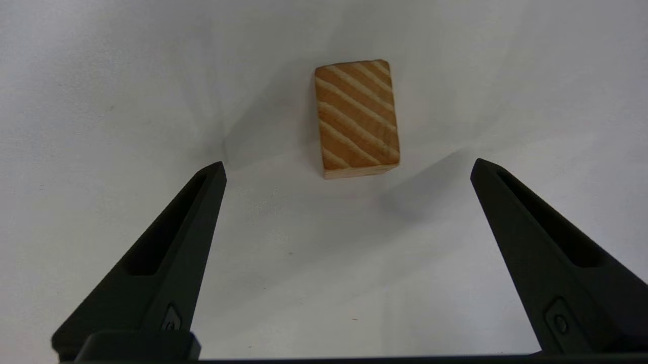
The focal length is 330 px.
> Of the two, the surface at column 565, row 284 and the rectangular block @ column 356, row 119, which is closest to the camera?
The surface at column 565, row 284.
> Tell me the distance from the viewpoint to the surface at column 533, row 60. A rough figure will do. Say it as you would aloud.
Eleven centimetres.
> Which is the far one, the surface at column 15, row 232 or the surface at column 470, row 76?
The surface at column 15, row 232.
> Relative to the camera, is the surface at column 123, row 203 nearer than the surface at column 621, row 238?
Yes.
